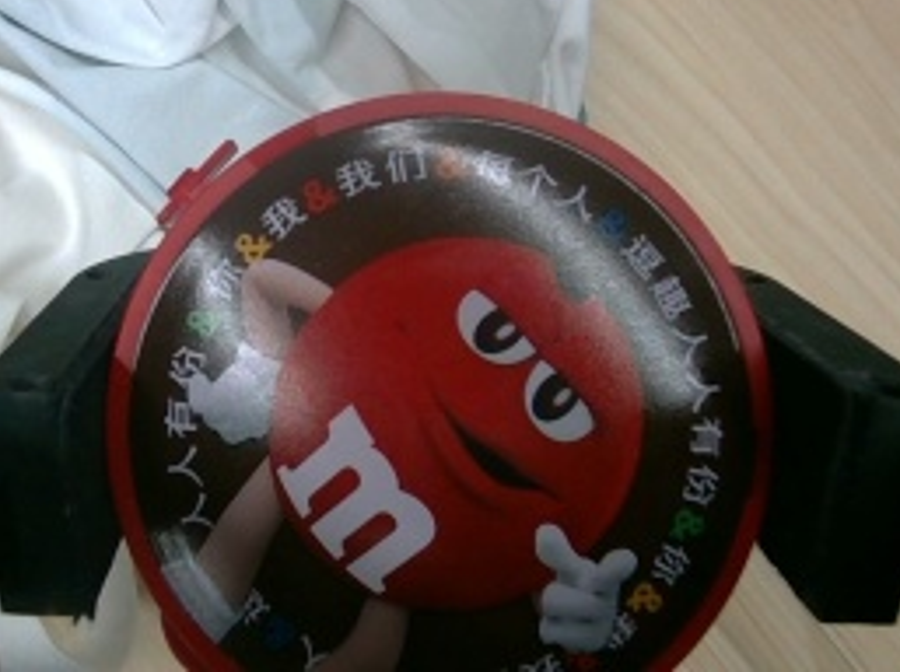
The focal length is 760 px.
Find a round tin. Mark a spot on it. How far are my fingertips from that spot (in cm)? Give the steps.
Where the fingertips would meet: at (405, 295), depth ≈ 11.2 cm
Round tin: at (439, 390), depth ≈ 6.9 cm
Ahead = object depth - fingertip depth = 6.9 - 11.2 = -4.3 cm
Right of the fingertips ≈ 0.0 cm
Down from the fingertips ≈ 0.6 cm
Total distance = √(ahead² + right² + down²) = √((-4.3)² + 0.0² + 0.6²) = 4.3 cm
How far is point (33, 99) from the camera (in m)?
0.265
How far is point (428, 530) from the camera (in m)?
0.070
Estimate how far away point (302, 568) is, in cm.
7.0
